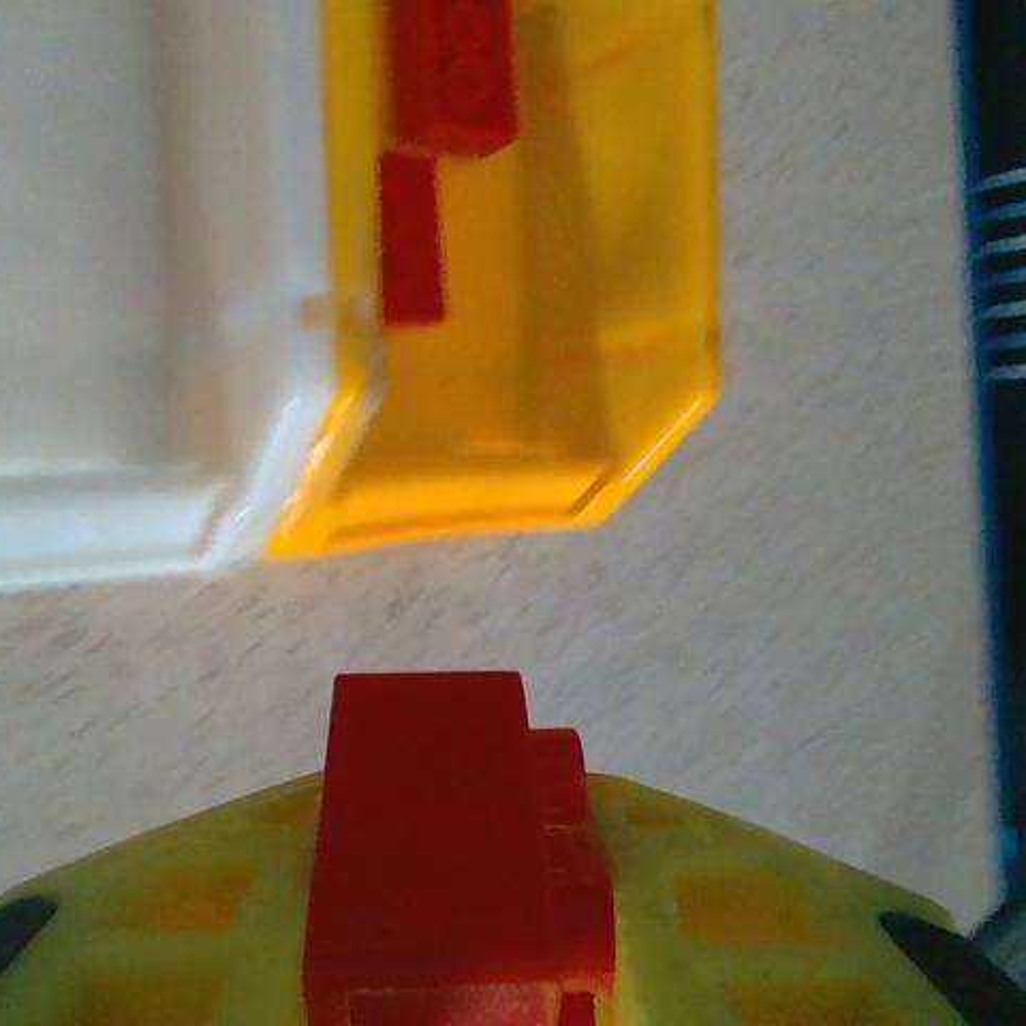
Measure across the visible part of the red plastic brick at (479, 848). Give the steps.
Actual size ≈ 2.5 cm
Edges: (315, 848), (601, 848)
Size in pixels = 601 - 315 = 286 px
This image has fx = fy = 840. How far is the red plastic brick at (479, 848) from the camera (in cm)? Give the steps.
Distance from the camera = focal length · actual size / size in pixels = 840 · 2.5 / 286 = 7.3 cm
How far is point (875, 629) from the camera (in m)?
0.434
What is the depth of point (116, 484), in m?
0.181
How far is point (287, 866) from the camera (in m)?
0.068
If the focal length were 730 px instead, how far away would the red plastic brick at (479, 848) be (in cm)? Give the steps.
Distance from the camera = focal length · actual size / size in pixels = 730 · 2.5 / 286 = 6.4 cm
